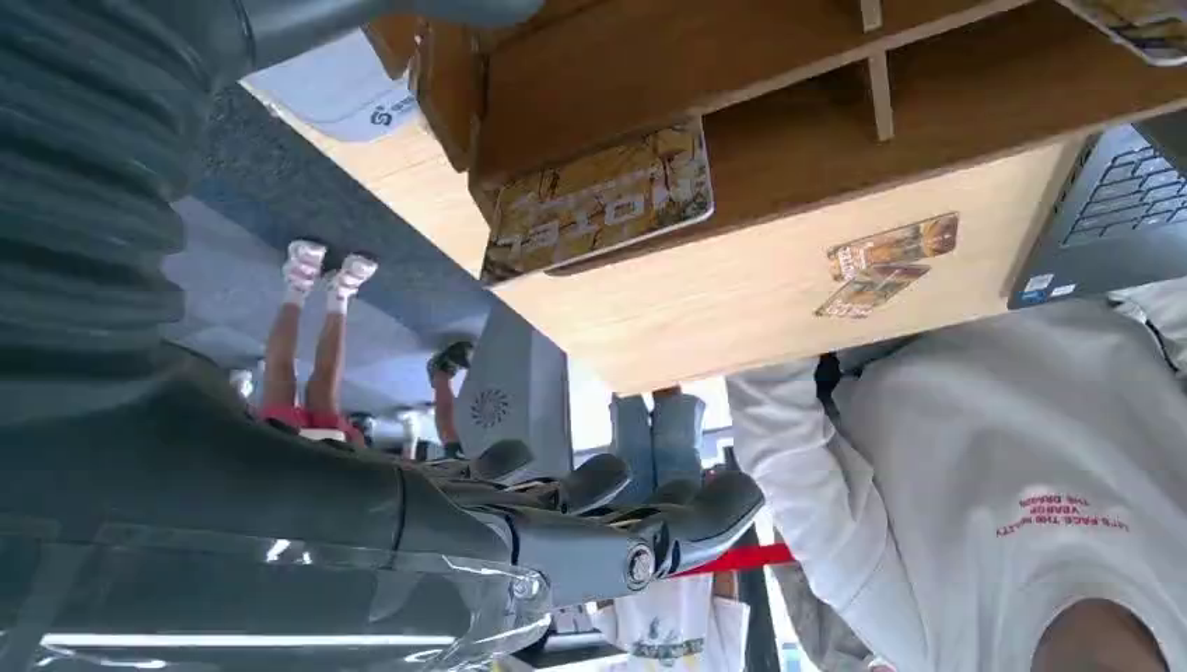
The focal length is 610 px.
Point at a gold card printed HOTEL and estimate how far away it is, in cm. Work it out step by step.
Pixel: (602, 199)
Opposite edges: (488, 239), (708, 164)
Apparent size = √((708 - 488)² + (239 - 164)²) = 232 px
Real size ≈ 5.4 cm
Distance = focal length · real size / apparent size = 610 · 5.4 / 232 = 14.2 cm
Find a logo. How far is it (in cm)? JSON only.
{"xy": [381, 118], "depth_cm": 26.0}
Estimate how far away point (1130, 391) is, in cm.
61.9
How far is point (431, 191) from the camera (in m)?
0.345
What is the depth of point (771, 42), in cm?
14.1
